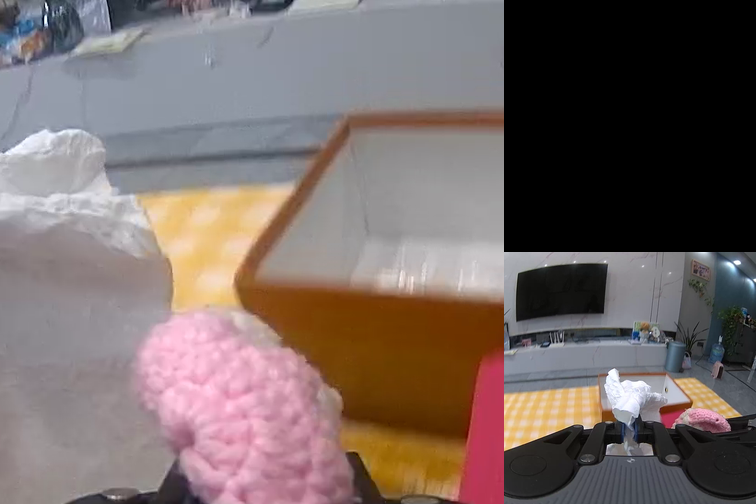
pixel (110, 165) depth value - 199 centimetres
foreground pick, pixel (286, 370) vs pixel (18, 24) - pixel (286, 370)
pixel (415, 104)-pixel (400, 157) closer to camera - pixel (400, 157)
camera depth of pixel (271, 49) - 184 centimetres
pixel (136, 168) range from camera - 193 centimetres
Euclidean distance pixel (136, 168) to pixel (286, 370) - 187 centimetres
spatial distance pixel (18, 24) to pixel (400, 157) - 209 centimetres
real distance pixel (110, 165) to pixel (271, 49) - 57 centimetres
